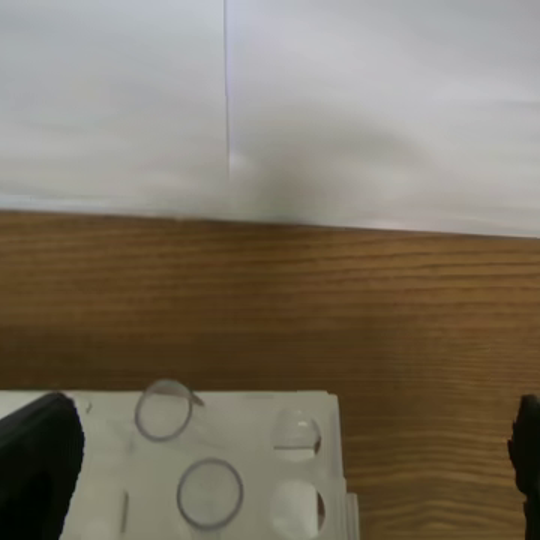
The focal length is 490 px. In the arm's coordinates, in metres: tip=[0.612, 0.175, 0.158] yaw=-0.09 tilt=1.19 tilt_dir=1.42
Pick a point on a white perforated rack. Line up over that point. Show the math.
White perforated rack: at (299, 504)
Spot straight below the gripper: (279, 490)
Gap right in the image ≈ 0.006 m
Gap up in the image ≈ -0.003 m
Image right, in the arm's axes = (cos(yaw), sin(yaw)) = (cos(-0.09), sin(-0.09)) = (0.996, -0.090)
Image up, in the arm's axes = (-sin(yaw), cos(yaw)) = (0.090, 0.996)
Move = gap right * image right + gap up * image up = 0.006 * (0.996, -0.090) + (-0.003) * (0.090, 0.996) = (0.006, -0.004) m
Target = tip + move = (0.612, 0.175) + (0.006, -0.004) = (0.618, 0.171) m
Length of the move = sqrt(0.006^2 + (-0.004)^2) = 0.007 m
Lined up before the move (within 0.02 m)? 0.007 < 0.02, so yes
